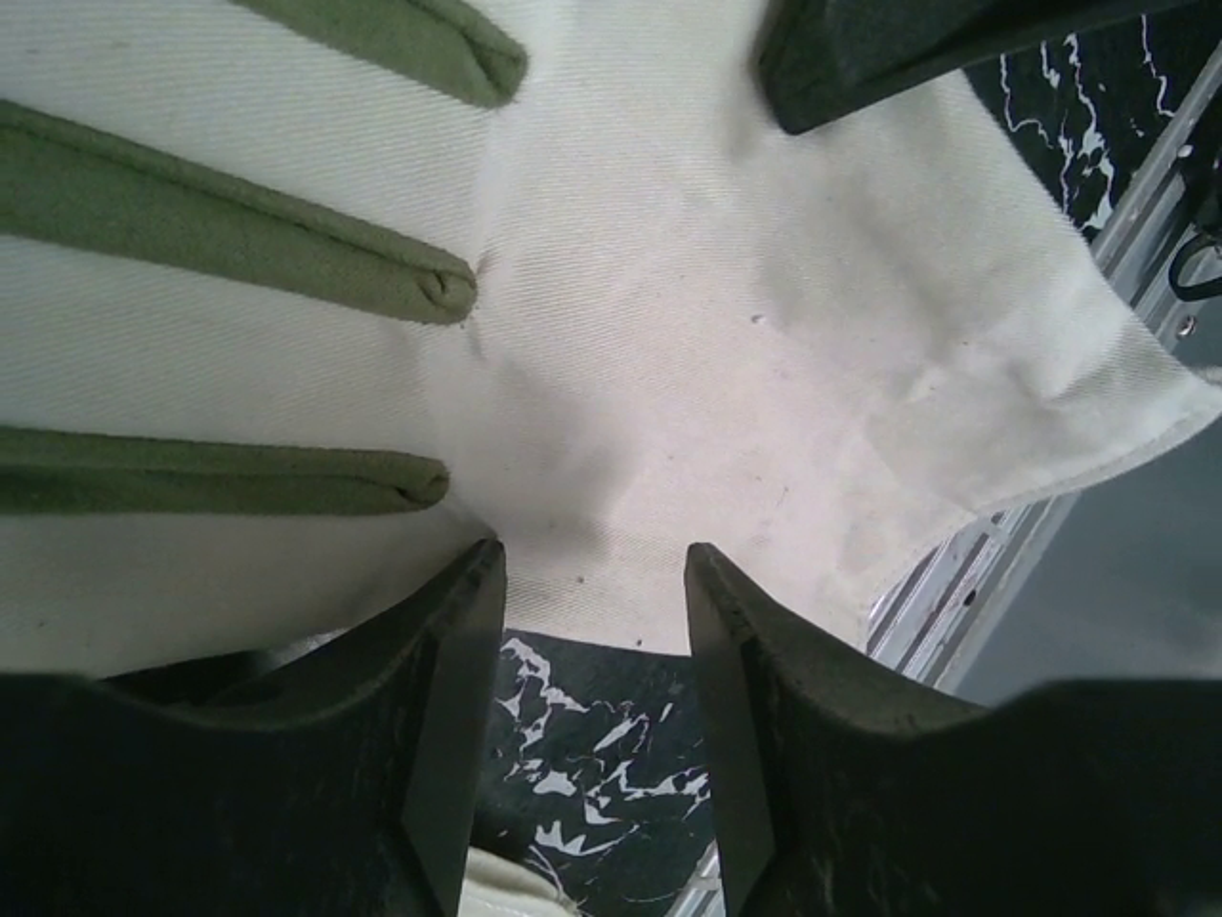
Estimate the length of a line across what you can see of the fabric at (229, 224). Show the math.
Actual size ≈ 1.4 cm
Opposite edges: (214, 274), (243, 181)
Size in pixels = √((243 - 214)² + (274 - 181)²) = 97 px
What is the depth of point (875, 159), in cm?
15.2
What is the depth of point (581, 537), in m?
0.157
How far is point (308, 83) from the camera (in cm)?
10.2
